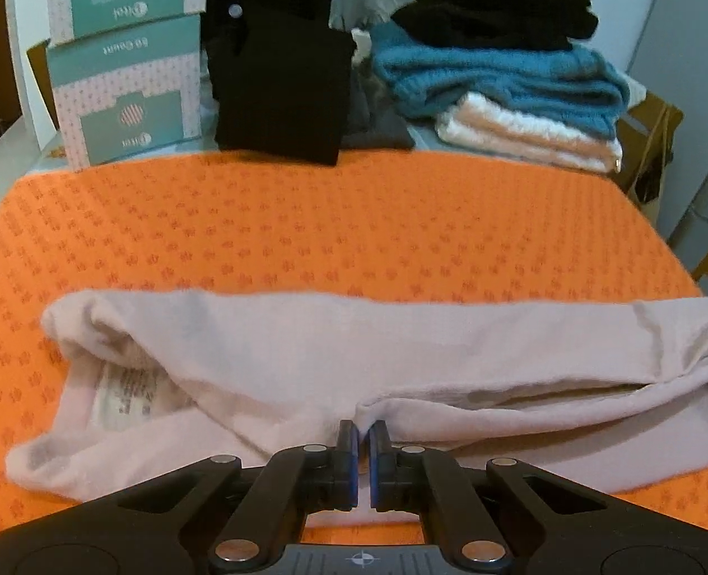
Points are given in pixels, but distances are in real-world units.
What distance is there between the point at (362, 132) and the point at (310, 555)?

17.3 in

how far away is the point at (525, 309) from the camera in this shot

10.5 in

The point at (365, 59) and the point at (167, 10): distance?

15.5 in

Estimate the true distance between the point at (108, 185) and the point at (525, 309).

15.3 in

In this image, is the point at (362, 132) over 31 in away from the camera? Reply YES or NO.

NO

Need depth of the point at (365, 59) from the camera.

25.0 in

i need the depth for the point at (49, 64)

11.0 in

